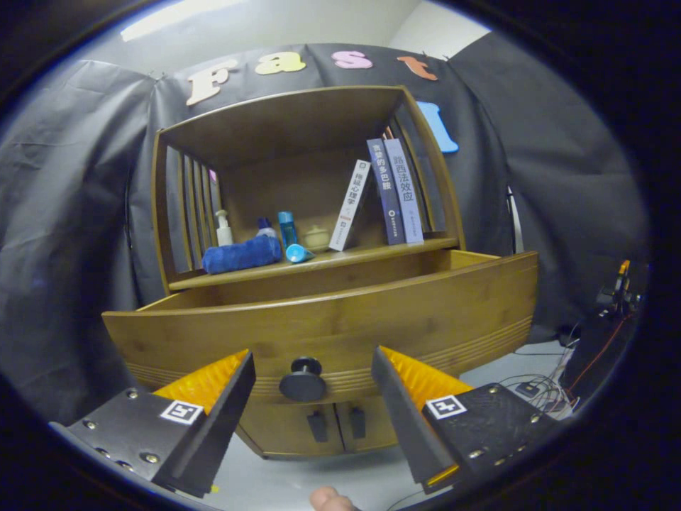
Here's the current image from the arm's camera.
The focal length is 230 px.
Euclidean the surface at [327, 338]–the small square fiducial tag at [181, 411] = 13.9 centimeters
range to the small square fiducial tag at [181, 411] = 5.1 centimeters
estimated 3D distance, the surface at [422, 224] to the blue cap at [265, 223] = 43.0 centimeters
